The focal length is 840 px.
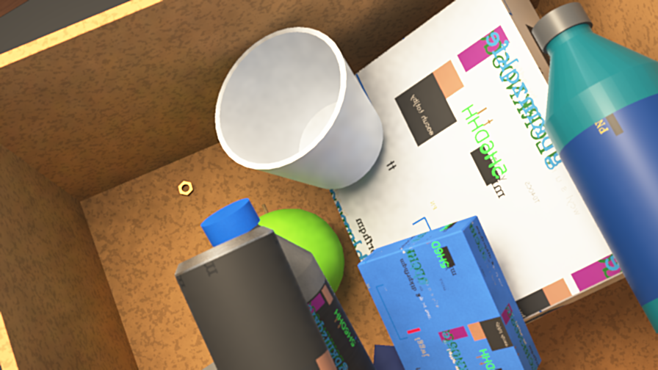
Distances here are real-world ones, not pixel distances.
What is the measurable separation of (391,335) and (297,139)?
6.04 inches

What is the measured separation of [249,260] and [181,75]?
0.179 metres

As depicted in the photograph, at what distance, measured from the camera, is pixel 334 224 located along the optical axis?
627 mm

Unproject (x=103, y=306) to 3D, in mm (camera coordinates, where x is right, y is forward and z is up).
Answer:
(-157, 586, -85)

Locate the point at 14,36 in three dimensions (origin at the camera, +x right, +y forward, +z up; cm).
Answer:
(-25.8, 69.1, 12.2)

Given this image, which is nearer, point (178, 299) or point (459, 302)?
point (459, 302)

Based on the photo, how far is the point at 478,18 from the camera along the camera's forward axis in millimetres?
517

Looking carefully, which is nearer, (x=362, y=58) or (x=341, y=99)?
(x=341, y=99)

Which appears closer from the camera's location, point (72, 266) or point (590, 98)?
point (590, 98)

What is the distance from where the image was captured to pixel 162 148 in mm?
617

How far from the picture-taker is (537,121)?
19.48 inches

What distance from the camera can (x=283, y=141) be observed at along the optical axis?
0.560 meters

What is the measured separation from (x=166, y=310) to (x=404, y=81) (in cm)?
24.2

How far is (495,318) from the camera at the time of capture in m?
0.462

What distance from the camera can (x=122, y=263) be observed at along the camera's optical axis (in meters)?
0.629

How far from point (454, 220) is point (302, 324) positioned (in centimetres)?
16.1

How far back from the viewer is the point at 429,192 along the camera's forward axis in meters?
0.535
